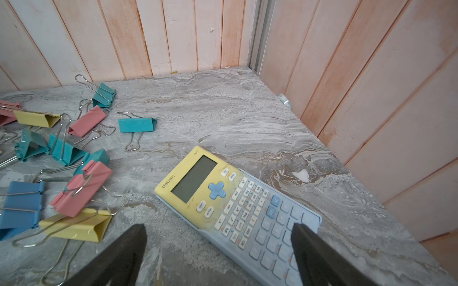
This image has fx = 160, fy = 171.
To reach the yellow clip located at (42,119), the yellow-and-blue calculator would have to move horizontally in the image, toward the left.
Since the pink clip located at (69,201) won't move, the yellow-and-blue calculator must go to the left in the image to meet it.
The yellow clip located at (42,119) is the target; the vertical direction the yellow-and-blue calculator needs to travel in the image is up.
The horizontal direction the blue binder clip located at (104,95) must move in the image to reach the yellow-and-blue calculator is right.
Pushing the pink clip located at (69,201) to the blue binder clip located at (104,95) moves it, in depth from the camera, farther
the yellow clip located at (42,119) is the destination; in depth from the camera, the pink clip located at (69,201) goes farther
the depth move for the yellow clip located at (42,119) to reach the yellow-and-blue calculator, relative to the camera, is closer
